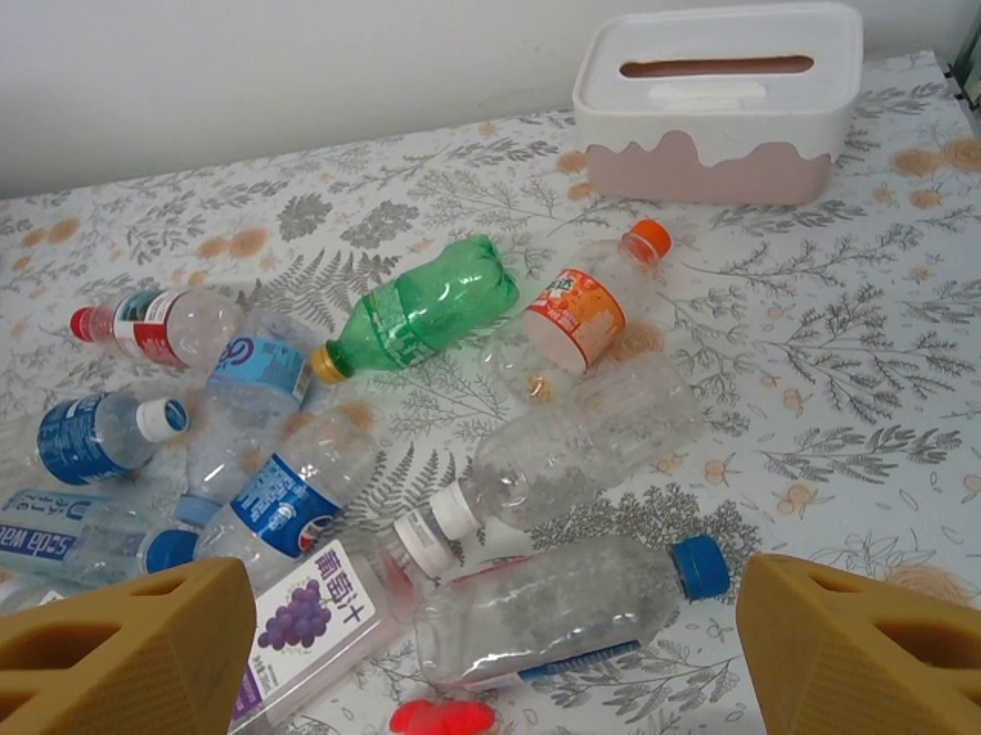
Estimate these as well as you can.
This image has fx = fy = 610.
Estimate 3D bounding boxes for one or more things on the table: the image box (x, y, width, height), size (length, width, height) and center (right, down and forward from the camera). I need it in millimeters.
clear plastic bottle: [415, 536, 315, 155]; [161, 55, 49]; [43, 130, 320] mm
clear plastic bottle: [431, 352, 273, 187]; [161, 55, 54]; [43, 54, 364] mm
green plastic bottle: [310, 236, 208, 147]; [155, 48, 62]; [-56, -28, 439] mm

